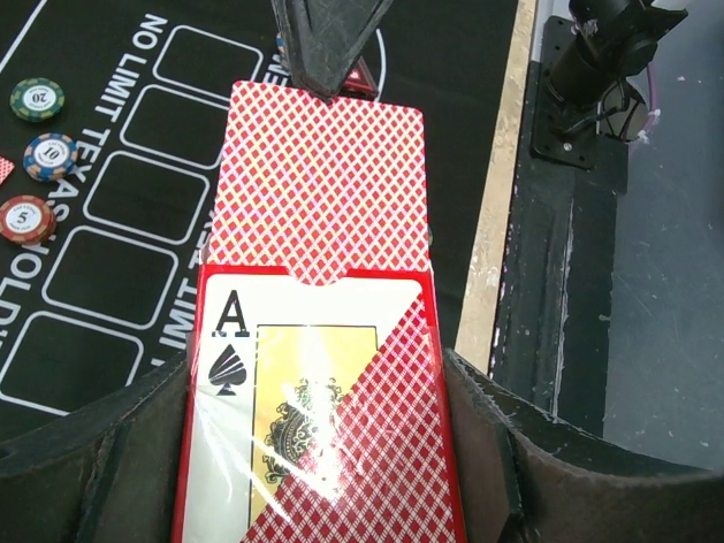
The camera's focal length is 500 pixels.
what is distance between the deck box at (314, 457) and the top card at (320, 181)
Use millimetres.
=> They're about 75 millimetres apart.
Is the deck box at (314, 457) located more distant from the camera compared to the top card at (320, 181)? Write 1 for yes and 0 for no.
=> 0
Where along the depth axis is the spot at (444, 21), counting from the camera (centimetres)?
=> The depth is 57.1 centimetres.
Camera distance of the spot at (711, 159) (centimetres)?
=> Estimated at 57.1 centimetres.
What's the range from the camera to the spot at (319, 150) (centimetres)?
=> 14.6 centimetres.
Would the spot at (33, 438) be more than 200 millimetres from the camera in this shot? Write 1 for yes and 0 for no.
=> 0
